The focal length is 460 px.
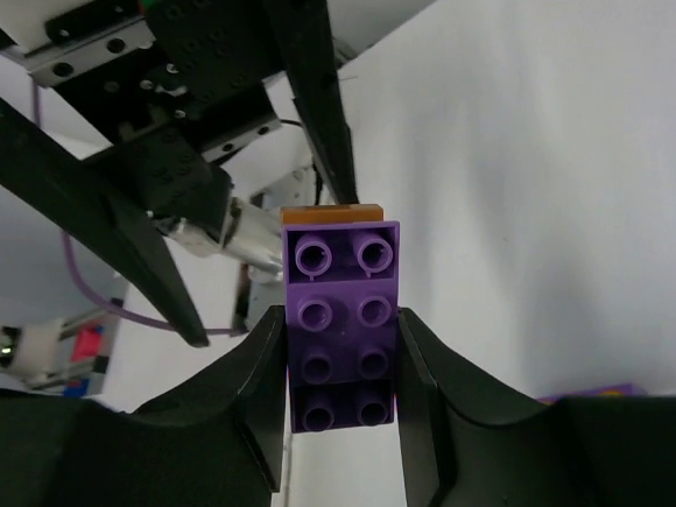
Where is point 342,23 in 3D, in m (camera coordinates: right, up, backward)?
(0.006, 0.339, -0.672)

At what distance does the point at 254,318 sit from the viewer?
0.533 meters

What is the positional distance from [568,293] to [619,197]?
0.072m

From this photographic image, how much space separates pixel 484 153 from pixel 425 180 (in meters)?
0.061

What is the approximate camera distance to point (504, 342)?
1.062 feet

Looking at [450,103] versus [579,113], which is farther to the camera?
[450,103]

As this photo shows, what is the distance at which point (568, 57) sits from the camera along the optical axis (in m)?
0.362

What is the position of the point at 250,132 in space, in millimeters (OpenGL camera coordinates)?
(-44, 60, -229)

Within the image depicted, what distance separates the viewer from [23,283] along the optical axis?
146.6 centimetres

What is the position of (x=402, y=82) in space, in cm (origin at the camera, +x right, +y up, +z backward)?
(7.2, 19.1, -50.6)

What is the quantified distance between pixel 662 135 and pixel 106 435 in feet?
1.167

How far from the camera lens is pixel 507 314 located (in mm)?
329

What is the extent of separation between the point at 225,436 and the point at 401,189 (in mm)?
405

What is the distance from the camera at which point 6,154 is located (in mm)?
154

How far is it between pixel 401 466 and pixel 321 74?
29.6 cm

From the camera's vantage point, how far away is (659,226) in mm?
275

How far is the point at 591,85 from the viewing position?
33.9cm

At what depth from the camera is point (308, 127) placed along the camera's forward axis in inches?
7.24

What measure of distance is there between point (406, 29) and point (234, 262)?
14.35 inches

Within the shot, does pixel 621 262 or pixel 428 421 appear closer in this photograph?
pixel 428 421

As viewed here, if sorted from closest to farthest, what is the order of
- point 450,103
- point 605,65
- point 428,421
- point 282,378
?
point 428,421
point 282,378
point 605,65
point 450,103

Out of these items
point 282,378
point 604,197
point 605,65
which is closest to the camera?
point 282,378
